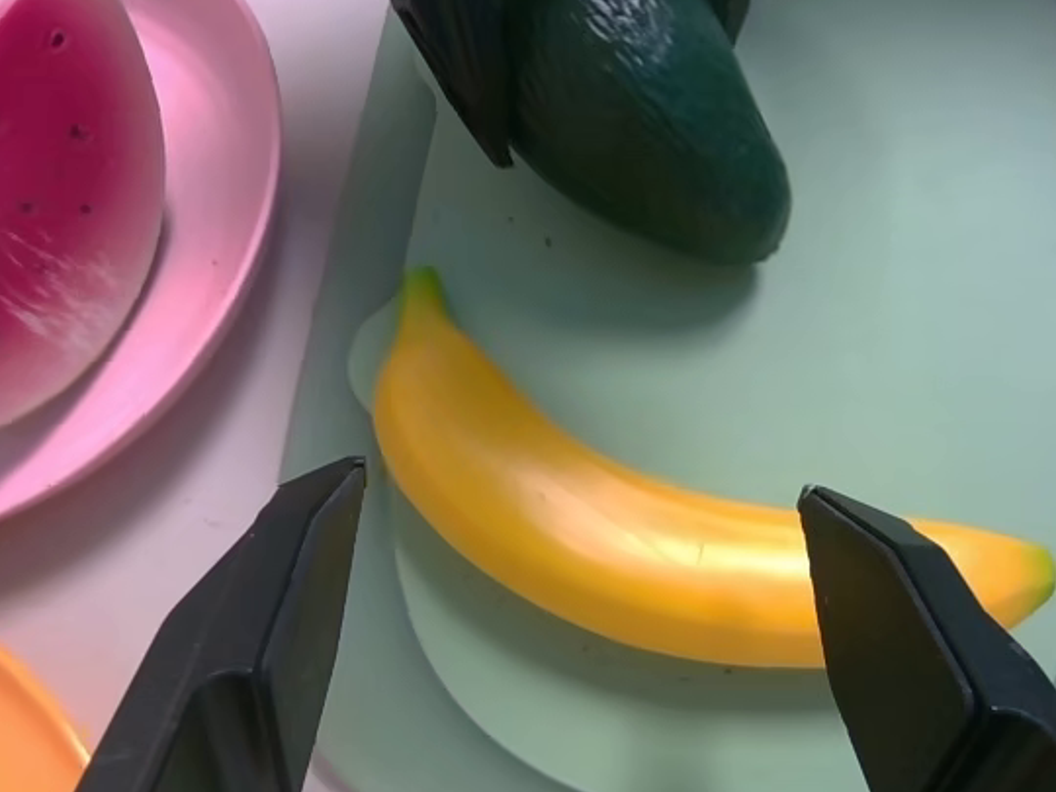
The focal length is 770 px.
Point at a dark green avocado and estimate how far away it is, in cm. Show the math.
Location: (634, 114)
Opposite edges: (511, 125), (763, 125)
Size in pixels = 763 - 511 = 252 px
True size ≈ 6.1 cm
Distance from the camera = focal length × true size / size in pixels = 770 × 6.1 / 252 = 18.6 cm
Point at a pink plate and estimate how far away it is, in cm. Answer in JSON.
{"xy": [204, 45], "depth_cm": 23.0}
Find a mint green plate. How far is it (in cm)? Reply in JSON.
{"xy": [904, 362], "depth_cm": 19.8}
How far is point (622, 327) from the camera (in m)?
0.21
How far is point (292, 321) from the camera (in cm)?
21.6
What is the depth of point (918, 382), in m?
0.20
